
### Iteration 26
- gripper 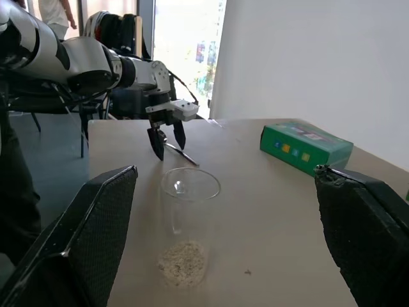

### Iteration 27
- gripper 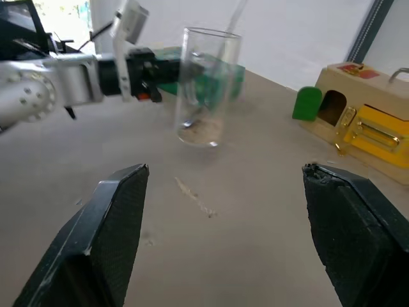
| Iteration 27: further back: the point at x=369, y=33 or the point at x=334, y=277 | The point at x=369, y=33. |
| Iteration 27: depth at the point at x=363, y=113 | 17.2 inches. |
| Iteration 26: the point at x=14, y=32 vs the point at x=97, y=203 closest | The point at x=97, y=203. |
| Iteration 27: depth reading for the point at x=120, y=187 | 2.9 inches. |
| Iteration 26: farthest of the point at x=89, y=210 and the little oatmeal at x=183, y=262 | The little oatmeal at x=183, y=262. |
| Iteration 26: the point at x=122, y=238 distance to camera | 3.2 inches. |
